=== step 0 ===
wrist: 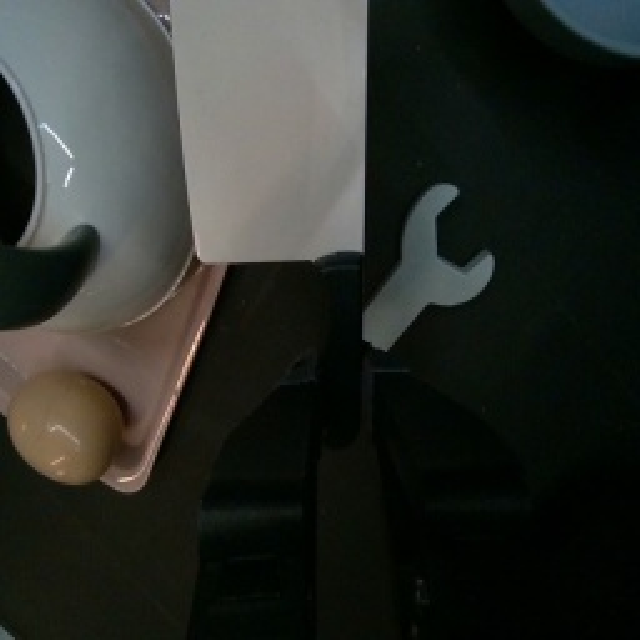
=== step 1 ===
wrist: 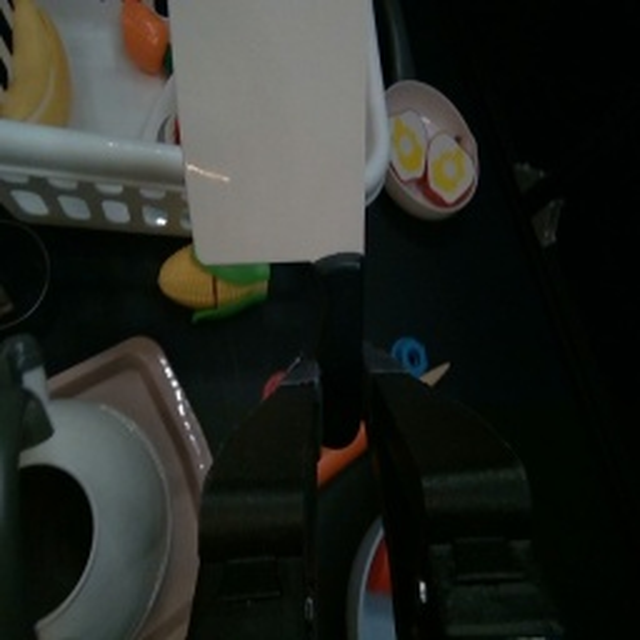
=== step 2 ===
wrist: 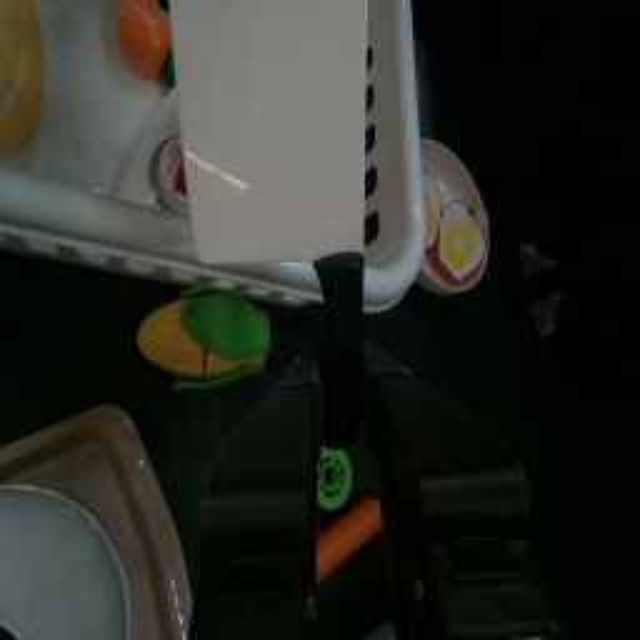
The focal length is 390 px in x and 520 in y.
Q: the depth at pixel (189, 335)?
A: Close to 25.2 cm.
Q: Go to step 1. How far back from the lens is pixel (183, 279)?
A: That's 29.6 cm.
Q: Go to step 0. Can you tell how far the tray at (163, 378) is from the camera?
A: Looks like 24.3 cm.
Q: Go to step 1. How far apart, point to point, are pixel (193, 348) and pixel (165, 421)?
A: Roughly 4.6 cm.
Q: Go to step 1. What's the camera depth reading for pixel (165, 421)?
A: Somewhere near 29.3 cm.
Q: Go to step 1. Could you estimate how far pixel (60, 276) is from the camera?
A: The depth is 29.4 cm.
